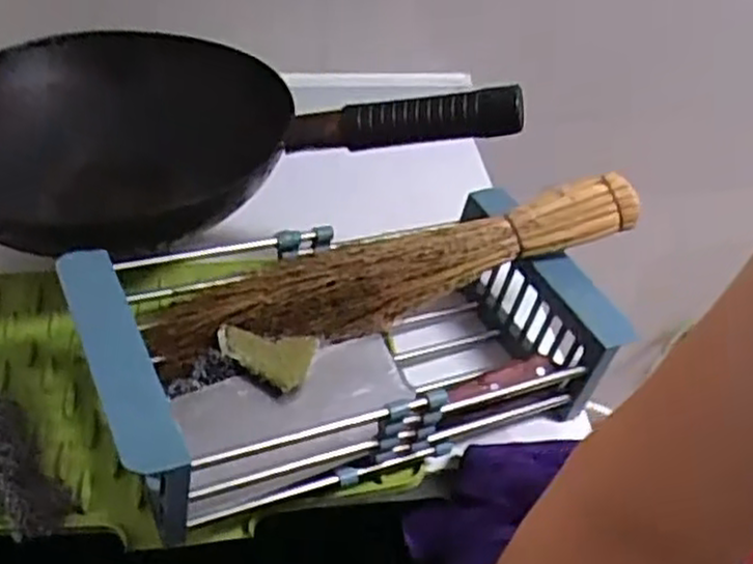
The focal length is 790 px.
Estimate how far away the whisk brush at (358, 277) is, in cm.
62.2
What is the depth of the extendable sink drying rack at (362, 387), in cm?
60.7
